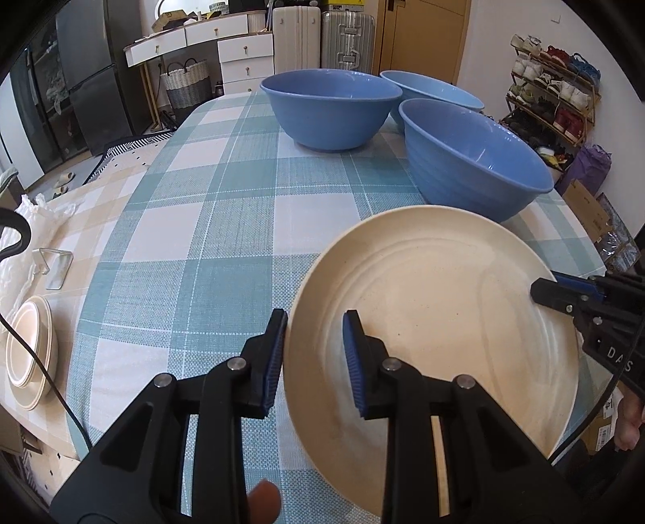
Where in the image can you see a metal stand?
(57, 266)

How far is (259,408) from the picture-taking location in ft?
0.207

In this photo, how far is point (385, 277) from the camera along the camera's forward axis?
167 mm

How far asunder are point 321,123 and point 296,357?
0.253m

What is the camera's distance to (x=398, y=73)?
38.2cm

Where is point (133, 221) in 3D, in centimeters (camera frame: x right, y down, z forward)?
(-22.8, -3.7, 24.5)

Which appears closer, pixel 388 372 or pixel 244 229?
pixel 388 372

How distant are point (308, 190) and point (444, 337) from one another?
0.202 meters

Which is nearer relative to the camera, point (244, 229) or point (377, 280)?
point (377, 280)

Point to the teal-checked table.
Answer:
(226, 226)

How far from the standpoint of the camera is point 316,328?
5.19 inches

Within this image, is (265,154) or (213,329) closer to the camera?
(213,329)

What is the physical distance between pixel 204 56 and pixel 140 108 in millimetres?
752

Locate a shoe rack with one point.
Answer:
(552, 93)

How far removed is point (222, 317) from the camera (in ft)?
0.584

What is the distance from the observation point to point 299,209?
25.1cm

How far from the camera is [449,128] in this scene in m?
0.281

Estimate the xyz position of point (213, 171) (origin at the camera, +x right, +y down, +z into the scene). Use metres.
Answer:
(-0.139, -0.108, 0.301)

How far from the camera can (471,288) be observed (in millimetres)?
167

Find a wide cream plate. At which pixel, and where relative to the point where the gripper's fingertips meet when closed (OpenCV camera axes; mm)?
(435, 323), offset (85, 16, 25)

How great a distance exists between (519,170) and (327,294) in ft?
0.998
